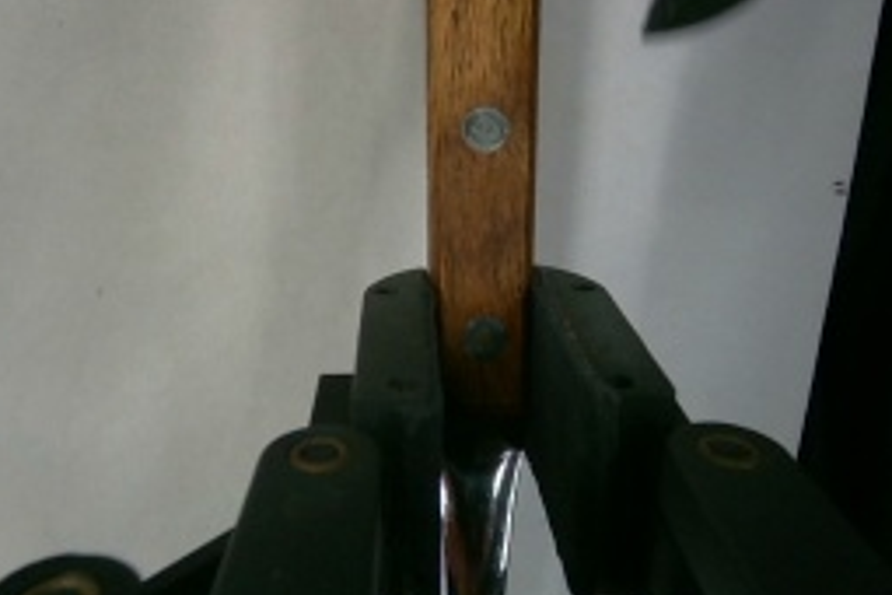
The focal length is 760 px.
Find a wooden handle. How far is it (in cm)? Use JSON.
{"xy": [501, 89], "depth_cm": 8.3}
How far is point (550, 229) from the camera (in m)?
0.151
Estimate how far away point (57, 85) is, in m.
0.154
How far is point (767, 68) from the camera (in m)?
0.151
